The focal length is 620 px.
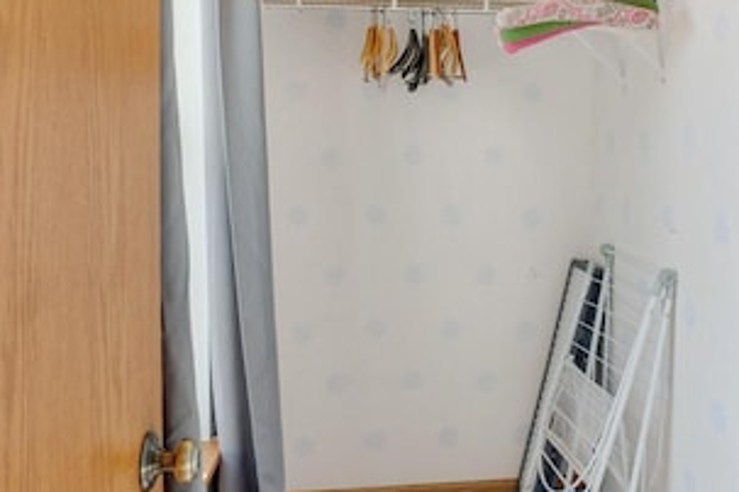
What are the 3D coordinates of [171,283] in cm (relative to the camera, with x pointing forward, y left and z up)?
(108, 33, -6)

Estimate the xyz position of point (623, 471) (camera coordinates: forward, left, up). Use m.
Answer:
(2.19, -0.87, -0.76)

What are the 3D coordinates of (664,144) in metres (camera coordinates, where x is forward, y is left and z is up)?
(1.87, -0.92, 0.32)

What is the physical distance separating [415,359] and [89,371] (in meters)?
1.93

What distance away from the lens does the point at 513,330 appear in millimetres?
2521

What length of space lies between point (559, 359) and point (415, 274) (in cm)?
63

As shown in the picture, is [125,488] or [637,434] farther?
[637,434]

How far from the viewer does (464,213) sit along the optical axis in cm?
243

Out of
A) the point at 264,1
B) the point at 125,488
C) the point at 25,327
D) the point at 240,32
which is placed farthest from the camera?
the point at 264,1

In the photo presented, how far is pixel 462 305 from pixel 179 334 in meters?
1.56

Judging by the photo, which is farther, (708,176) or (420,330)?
(420,330)

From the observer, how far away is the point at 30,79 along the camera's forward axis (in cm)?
54

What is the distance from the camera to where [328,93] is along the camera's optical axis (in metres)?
2.33

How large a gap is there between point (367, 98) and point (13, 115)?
1.91 meters

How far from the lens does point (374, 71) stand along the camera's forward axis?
2244mm

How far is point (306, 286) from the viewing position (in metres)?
2.45

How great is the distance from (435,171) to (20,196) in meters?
1.96

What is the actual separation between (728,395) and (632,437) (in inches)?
22.7

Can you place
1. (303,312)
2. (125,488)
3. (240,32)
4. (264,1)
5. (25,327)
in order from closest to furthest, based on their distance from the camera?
1. (25,327)
2. (125,488)
3. (240,32)
4. (264,1)
5. (303,312)

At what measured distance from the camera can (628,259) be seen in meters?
2.14

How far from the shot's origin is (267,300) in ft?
5.13

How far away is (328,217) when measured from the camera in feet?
7.93

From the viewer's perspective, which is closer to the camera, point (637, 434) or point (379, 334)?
point (637, 434)
